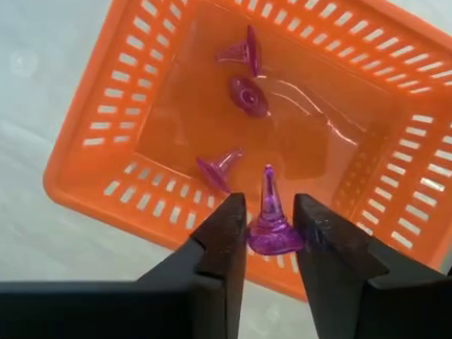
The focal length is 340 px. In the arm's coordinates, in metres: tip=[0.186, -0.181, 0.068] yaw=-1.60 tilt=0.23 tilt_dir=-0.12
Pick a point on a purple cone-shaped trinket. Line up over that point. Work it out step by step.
Purple cone-shaped trinket: pixel (272, 229)
Spot straight below the gripper: (277, 212)
Error right in the image ≈ -0.003 m
Error up in the image ≈ -0.001 m
Image right, in the arm's axes = (cos(yaw), sin(yaw)) = (cos(-1.60), sin(-1.60)) = (-0.029, -1.000)
Image up, in the arm's axes = (-sin(yaw), cos(yaw)) = (1.000, -0.029)
Move = error right × image right + error up × image up = -0.003 × (-0.029, -1.000) + (-0.001) × (1.000, -0.029) = (-0.001, 0.003) m
New position = tip + move = (0.186, -0.181) + (-0.001, 0.003) = (0.185, -0.178) m
Length of the move = √((-0.001)² + 0.003²) = 0.003 m
Lined up before the move (within 0.02 m)? 0.003 < 0.02, so yes
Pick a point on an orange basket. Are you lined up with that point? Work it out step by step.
Orange basket: pixel (101, 126)
Spot straight below the gripper: (277, 212)
Error right in the image ≈ -0.066 m
Error up in the image ≈ 0.027 m
Image right, in the arm's axes = (cos(yaw), sin(yaw)) = (cos(-1.60), sin(-1.60)) = (-0.029, -1.000)
Image up, in the arm's axes = (-sin(yaw), cos(yaw)) = (1.000, -0.029)
Move = error right × image right + error up × image up = -0.066 × (-0.029, -1.000) + 0.027 × (1.000, -0.029) = (0.029, 0.065) m
New position = tip + move = (0.186, -0.181) + (0.029, 0.065) = (0.215, -0.116) m
Length of the move = √(0.029² + 0.065²) = 0.071 m
Lined up (within 0.02 m)? 0.071 ≥ 0.02, so no
